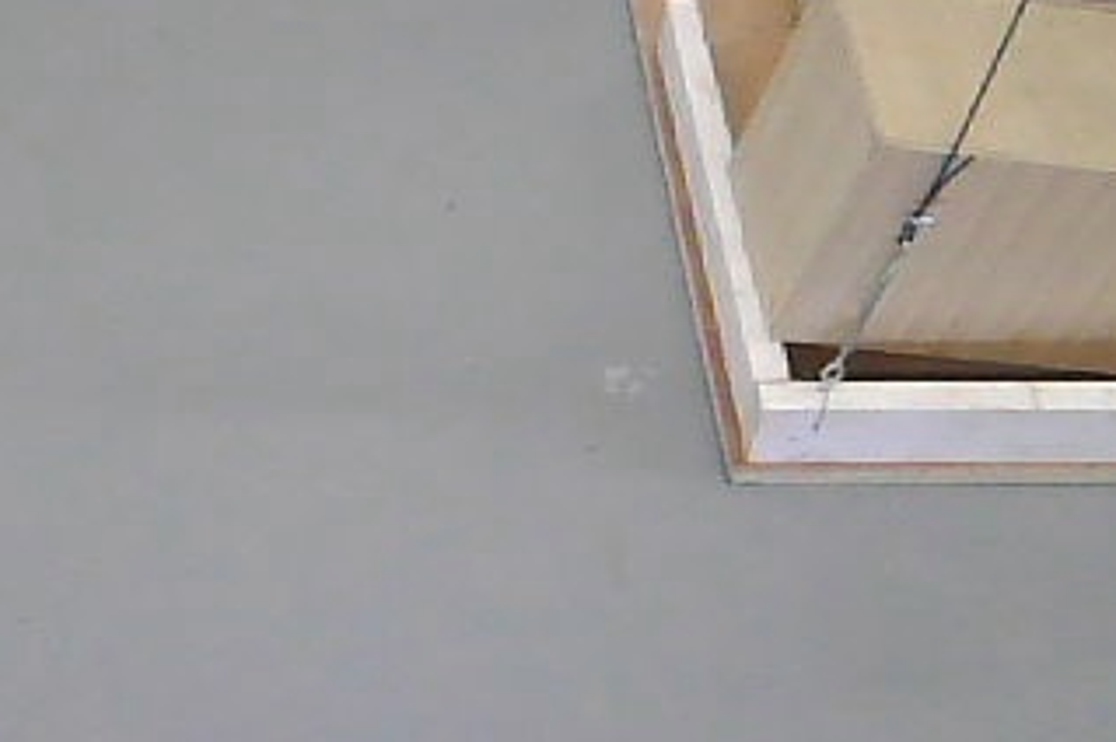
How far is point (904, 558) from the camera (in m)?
1.491
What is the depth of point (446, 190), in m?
1.791
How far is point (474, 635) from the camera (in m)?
1.446
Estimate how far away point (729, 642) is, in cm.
143.3
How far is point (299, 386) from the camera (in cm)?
160.8
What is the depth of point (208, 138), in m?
1.839
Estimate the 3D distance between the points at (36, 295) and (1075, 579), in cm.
98.2
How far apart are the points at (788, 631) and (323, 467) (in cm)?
42.6
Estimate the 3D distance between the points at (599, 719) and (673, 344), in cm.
39.7
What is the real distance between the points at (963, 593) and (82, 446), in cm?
78.1
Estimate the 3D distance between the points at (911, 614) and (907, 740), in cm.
11.7
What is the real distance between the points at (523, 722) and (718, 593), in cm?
21.2
